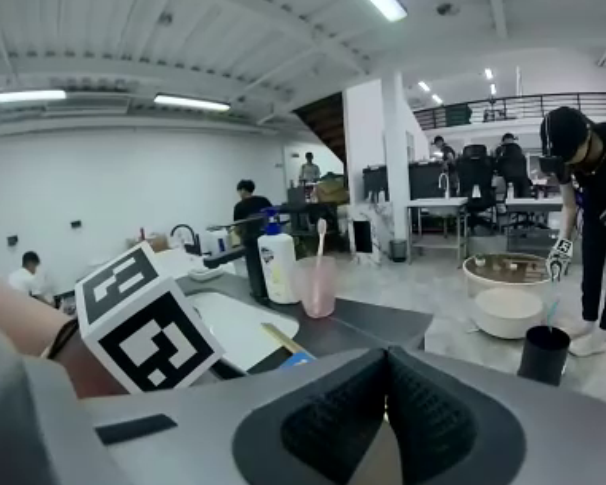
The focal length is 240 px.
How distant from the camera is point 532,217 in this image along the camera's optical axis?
7.662ft

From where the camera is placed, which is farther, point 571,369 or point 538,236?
point 538,236

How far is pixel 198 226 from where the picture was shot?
5.124 m

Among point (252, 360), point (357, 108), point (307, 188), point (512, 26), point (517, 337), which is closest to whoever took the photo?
point (252, 360)

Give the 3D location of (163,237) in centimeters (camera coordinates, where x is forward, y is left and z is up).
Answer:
(418.6, 242.4, 6.1)

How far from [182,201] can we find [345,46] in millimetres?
4019

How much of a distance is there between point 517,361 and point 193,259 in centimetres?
278.7

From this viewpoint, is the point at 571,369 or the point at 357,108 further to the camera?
the point at 357,108

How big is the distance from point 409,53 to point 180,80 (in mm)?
3318

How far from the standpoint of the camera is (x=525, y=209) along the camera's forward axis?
73.47 inches

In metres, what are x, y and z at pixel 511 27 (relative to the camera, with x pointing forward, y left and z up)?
(1.561, -2.329, 2.759)

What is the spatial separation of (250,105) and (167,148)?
1.823 meters

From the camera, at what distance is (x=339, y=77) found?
3.473 m

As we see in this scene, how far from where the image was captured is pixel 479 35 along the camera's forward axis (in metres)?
1.879

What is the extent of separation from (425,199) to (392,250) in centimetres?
91.1

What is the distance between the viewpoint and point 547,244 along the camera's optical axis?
203.4cm

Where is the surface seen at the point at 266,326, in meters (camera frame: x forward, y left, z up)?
(0.498, 0.079, -0.170)

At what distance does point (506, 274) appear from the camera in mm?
1239

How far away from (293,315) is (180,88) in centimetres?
431.5

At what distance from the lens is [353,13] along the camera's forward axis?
204.3 centimetres

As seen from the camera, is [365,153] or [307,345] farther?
[365,153]

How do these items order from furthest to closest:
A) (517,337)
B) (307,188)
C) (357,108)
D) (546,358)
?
(307,188), (357,108), (517,337), (546,358)

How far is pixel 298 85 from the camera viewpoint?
4081 mm
